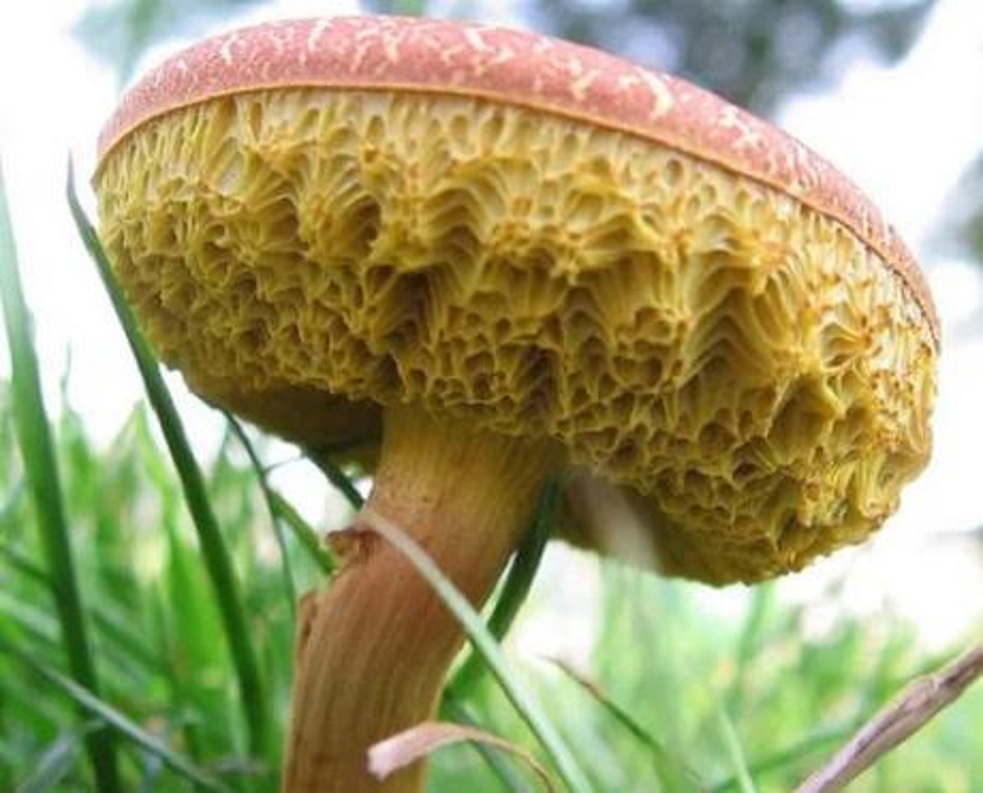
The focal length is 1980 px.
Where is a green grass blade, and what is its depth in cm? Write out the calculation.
Location: (193, 494)
Edges: (69, 169), (270, 751)
Apparent size = sqrt((270 - 69)^2 + (751 - 169)^2) = 616 px
Physical size ≈ 5.0 cm
Distance = focal length * physical size / apparent size = 1980 * 5.0 / 616 = 16.1 cm
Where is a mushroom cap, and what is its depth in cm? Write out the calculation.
Location: (531, 274)
Edges: (107, 127), (928, 415)
Apparent size = sqrt((928 - 107)^2 + (415 - 127)^2) = 870 px
Physical size ≈ 5.7 cm
Distance = focal length * physical size / apparent size = 1980 * 5.7 / 870 = 13.0 cm
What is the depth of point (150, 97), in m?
0.133
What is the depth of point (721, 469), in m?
0.143
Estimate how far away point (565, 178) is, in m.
0.121
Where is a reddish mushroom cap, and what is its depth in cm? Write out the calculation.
Location: (516, 82)
Edges: (157, 69), (907, 249)
Apparent size = sqrt((907 - 157)^2 + (249 - 69)^2) = 771 px
Physical size ≈ 4.8 cm
Distance = focal length * physical size / apparent size = 1980 * 4.8 / 771 = 12.3 cm
